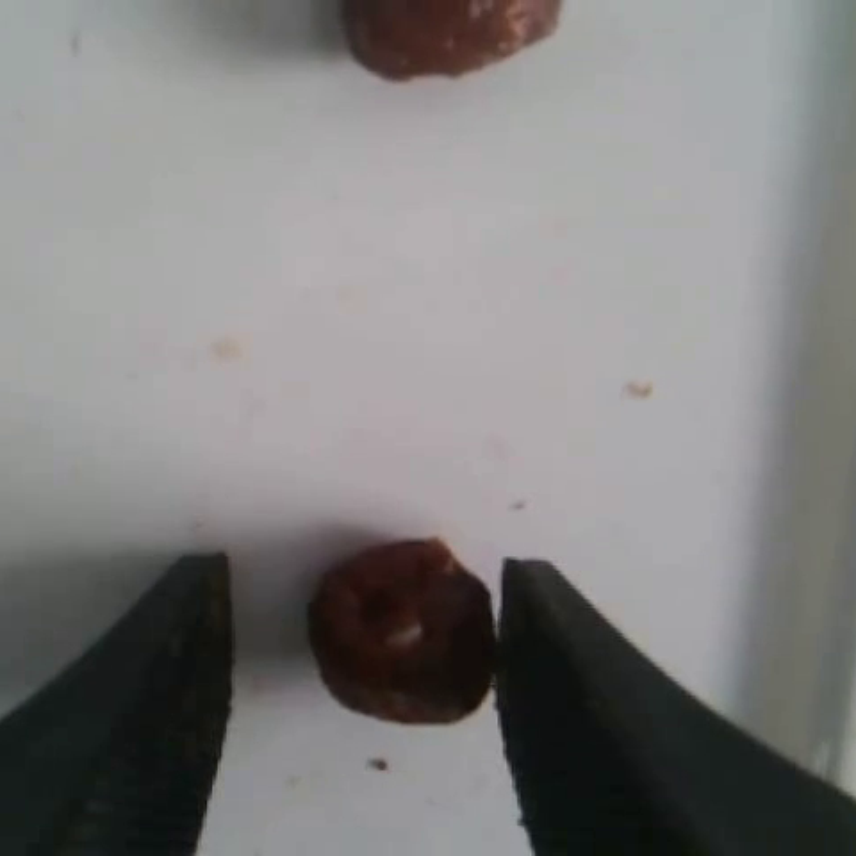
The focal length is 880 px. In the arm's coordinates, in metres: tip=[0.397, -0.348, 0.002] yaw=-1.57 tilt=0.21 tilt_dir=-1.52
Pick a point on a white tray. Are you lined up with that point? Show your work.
White tray: at (159, 284)
Where the gripper would land: (376, 622)
Gap right in the image: about -0.025 m
Gap up in the image: about 0.045 m
Image right, in the arm's axes = (cos(yaw), sin(yaw)) = (cos(-1.57), sin(-1.57)) = (0.001, -1.000)
Image up, in the arm's axes = (-sin(yaw), cos(yaw)) = (1.000, 0.001)
Move = gap right * image right + gap up * image up = -0.025 * (0.001, -1.000) + 0.045 * (1.000, 0.001) = (0.045, 0.025) m
Goal = tip + move = (0.397, -0.348) + (0.045, 0.025) = (0.442, -0.323) m
Length of the move = sqrt(0.045^2 + 0.025^2) = 0.051 m
Lined up (within 0.02 m)? 0.051 >= 0.02, so no
